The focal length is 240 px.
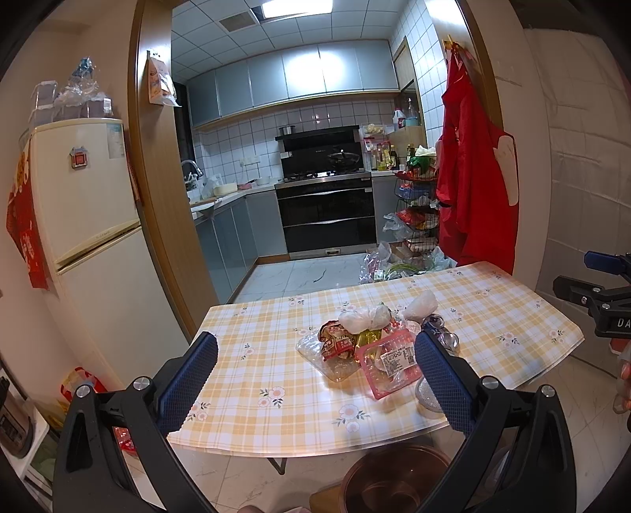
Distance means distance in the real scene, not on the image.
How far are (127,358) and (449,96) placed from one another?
66.04 inches

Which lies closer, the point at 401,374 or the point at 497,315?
the point at 401,374

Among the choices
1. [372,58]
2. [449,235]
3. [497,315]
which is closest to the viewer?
[497,315]

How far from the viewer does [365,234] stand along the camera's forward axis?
2.38m

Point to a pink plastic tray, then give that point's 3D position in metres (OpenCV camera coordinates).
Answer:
[391, 363], at (0.157, 0.207, 0.448)

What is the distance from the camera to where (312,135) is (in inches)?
94.51

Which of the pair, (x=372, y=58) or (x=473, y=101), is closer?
(x=473, y=101)

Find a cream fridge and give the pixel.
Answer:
(87, 221)

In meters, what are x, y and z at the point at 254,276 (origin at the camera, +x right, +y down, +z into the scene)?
(-0.572, 0.134, 2.313)

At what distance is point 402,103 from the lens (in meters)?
1.96

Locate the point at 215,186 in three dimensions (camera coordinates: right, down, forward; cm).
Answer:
(-105.1, -81.3, 236.0)

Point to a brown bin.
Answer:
(394, 482)

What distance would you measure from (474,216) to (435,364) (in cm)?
95.6

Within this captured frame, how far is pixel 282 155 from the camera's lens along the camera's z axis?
2.53 m

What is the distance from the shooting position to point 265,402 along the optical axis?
0.48m

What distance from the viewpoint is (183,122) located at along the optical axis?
88.66 inches

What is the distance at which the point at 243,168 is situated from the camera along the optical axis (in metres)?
2.71

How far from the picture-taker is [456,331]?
22.70 inches

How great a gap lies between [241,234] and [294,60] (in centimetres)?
190.6

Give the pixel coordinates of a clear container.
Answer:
[320, 355]

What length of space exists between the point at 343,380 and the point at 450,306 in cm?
42.2

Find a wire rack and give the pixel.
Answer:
(414, 221)
